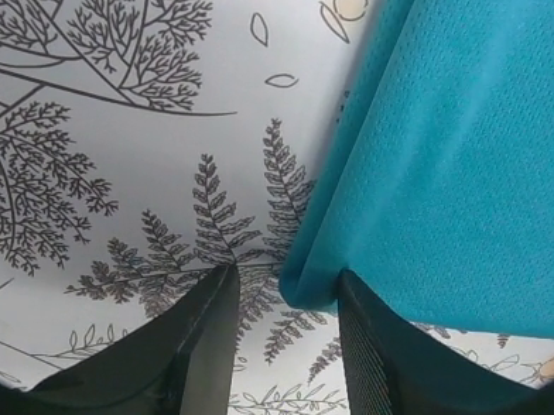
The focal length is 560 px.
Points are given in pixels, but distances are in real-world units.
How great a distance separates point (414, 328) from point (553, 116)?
6.9 centimetres

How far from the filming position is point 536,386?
206 mm

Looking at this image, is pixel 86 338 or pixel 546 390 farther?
pixel 86 338

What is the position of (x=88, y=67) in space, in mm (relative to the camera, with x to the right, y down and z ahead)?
(-38, -29, 113)

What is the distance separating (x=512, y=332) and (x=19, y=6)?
158mm

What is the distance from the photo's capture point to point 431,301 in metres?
0.158

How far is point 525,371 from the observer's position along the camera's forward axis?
199 millimetres

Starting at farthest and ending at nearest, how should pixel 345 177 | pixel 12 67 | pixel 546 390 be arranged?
pixel 345 177
pixel 12 67
pixel 546 390

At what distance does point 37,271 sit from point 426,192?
0.329ft

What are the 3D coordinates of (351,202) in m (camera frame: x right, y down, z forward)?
(0.018, -0.001, 0.136)

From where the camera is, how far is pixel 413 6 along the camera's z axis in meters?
0.112

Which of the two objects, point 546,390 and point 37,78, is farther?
point 37,78

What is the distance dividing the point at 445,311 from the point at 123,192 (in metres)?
0.097

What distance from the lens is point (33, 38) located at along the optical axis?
0.109 m

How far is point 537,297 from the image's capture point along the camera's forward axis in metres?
0.162

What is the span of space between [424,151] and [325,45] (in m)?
0.035

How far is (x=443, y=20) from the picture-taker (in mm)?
112

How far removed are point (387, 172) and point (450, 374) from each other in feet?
0.209

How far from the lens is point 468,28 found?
11.4 cm

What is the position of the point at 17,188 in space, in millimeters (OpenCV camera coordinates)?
(-59, -4, 127)

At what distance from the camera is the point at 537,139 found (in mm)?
134

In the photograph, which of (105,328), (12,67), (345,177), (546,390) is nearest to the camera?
(546,390)

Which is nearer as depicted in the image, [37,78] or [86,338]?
[37,78]
